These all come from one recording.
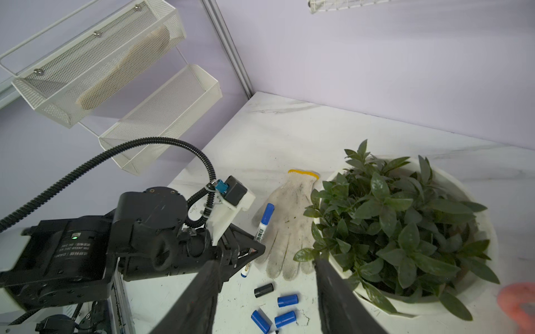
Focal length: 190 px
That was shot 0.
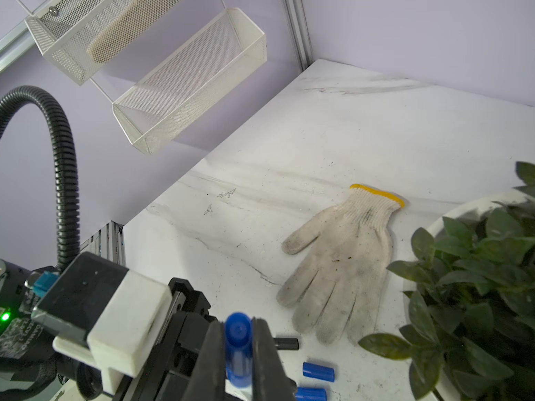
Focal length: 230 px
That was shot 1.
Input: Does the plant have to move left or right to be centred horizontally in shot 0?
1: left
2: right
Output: 1
